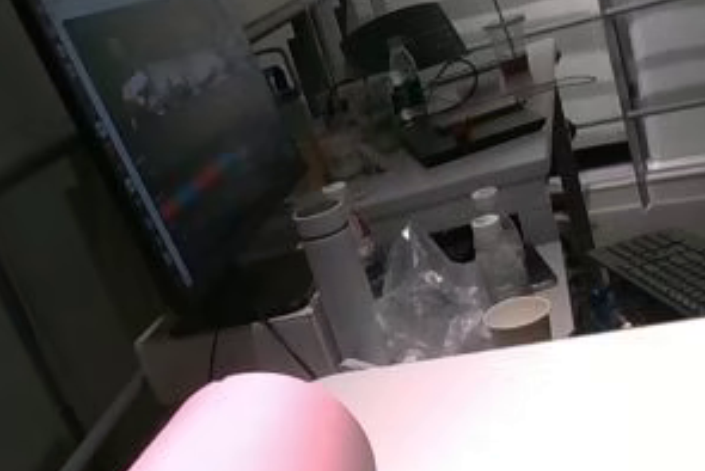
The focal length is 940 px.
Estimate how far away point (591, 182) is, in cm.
332.5
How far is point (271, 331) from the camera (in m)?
1.226
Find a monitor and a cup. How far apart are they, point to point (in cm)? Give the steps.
Monitor: at (161, 82), depth ≈ 113.7 cm
Cup: at (522, 319), depth ≈ 102.1 cm
Gap in the image plane ≈ 50.4 cm
Depth gap = 113.7 - 102.1 = 11.6 cm
Total distance = sqrt(gap in the image plane^2 + depth gap^2) = sqrt(50.4^2 + 11.6^2) = 51.7 cm
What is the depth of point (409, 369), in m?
0.779
